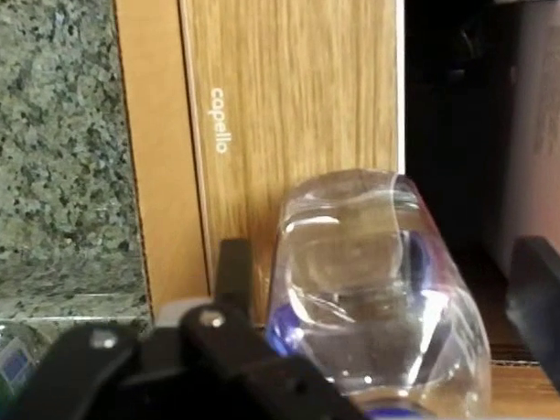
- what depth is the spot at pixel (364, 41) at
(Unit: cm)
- The camera is 29.1 centimeters from the spot at pixel (364, 41).
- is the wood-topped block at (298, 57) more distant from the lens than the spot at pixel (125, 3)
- yes
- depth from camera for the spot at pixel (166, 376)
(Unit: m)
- That's 0.114 meters.
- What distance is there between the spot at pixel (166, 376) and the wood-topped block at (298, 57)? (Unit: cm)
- My estimate is 20.5 centimeters.
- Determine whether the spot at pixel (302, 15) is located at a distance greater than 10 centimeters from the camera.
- yes
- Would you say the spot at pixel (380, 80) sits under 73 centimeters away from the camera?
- yes
